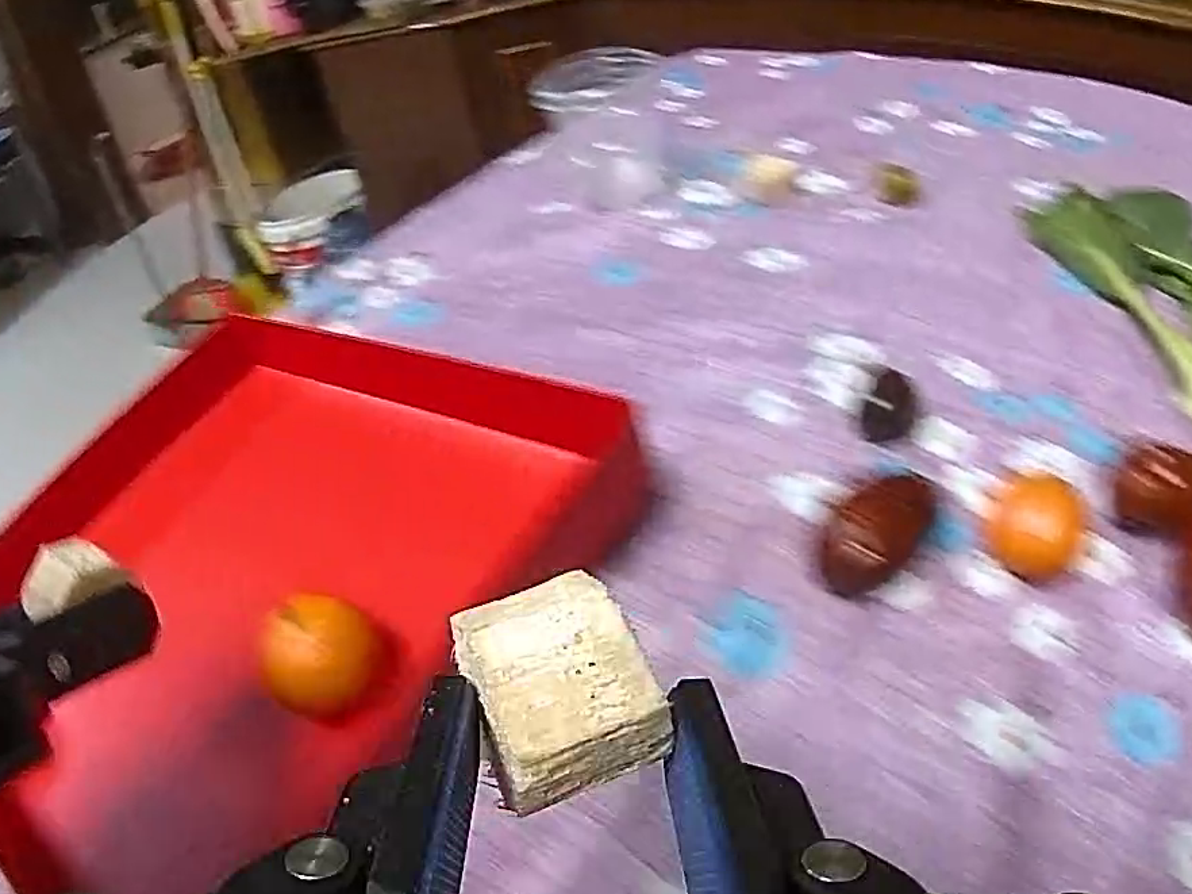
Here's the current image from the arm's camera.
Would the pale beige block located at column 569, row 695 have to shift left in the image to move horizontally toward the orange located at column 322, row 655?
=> yes
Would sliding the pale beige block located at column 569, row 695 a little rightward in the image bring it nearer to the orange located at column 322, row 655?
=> no
